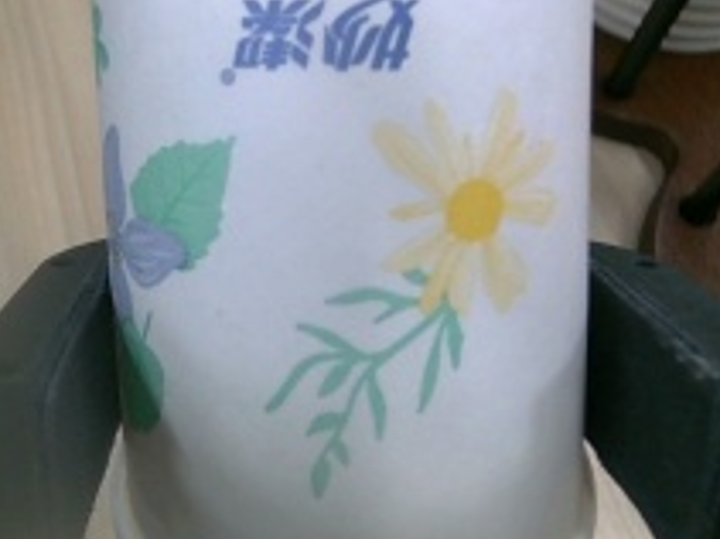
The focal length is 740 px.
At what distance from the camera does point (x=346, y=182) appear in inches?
2.3
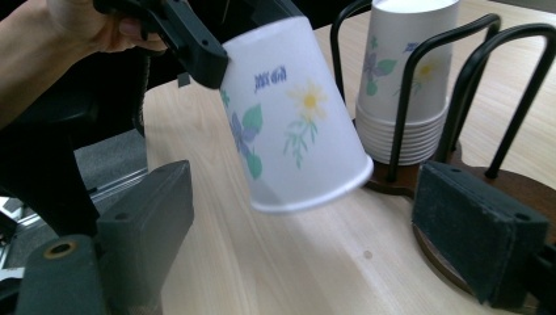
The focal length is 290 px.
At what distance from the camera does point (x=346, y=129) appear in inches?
5.5
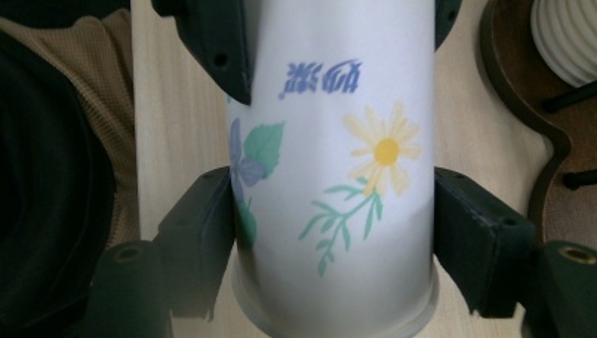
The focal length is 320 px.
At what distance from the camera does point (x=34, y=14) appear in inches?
12.1
